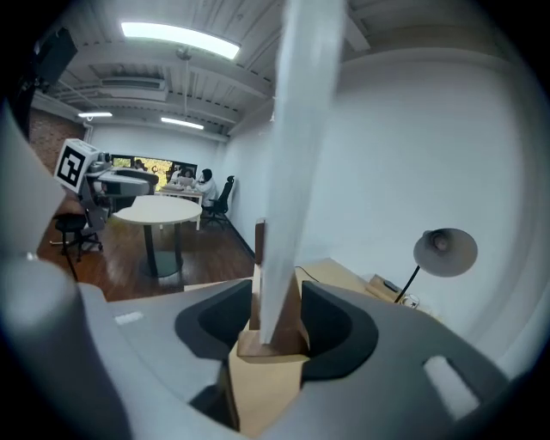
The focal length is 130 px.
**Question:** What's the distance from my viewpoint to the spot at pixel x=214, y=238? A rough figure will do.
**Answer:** About 2.3 metres.

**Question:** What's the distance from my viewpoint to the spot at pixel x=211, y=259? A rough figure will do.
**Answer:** About 1.7 metres.

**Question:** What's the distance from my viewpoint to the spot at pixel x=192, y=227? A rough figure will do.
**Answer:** About 2.5 metres.

